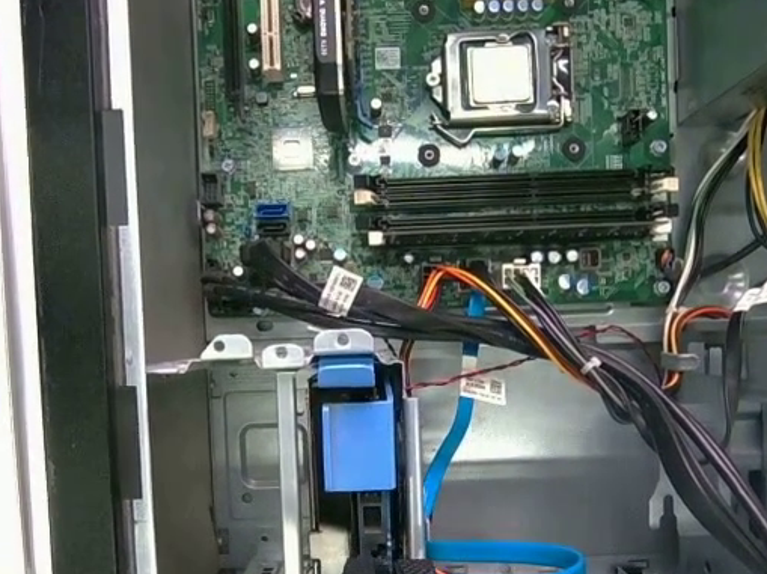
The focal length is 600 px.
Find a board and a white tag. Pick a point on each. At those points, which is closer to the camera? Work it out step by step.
Board: at (268, 149), depth ≈ 31.3 cm
White tag: at (339, 293), depth ≈ 24.5 cm
Comparison: 24.5 < 31.3
Closer to the camera: white tag
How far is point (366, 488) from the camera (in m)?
0.178
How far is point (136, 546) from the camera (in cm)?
16.9
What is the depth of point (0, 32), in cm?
33.7
